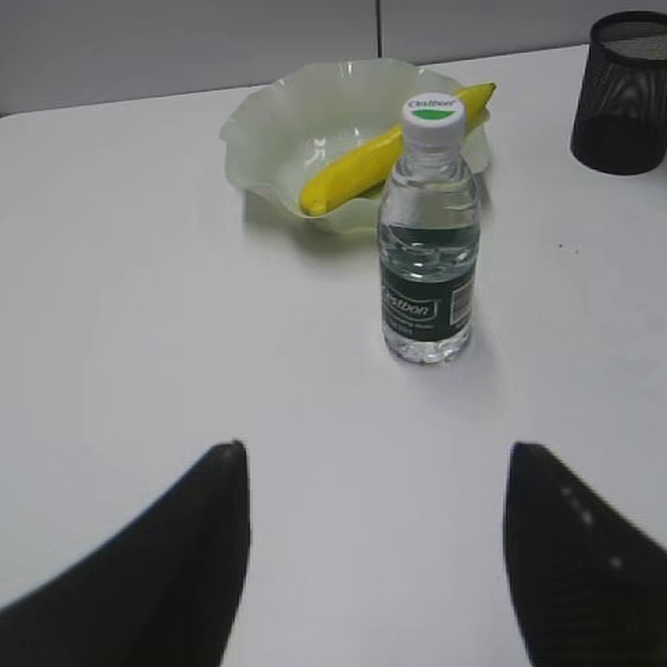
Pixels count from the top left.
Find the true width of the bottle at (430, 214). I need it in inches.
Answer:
roughly 2.2 inches
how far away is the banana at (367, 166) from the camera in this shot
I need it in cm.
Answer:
roughly 53.9 centimetres
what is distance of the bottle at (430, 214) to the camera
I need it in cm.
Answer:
roughly 35.6 centimetres
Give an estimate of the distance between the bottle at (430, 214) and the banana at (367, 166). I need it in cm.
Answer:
roughly 19.6 centimetres
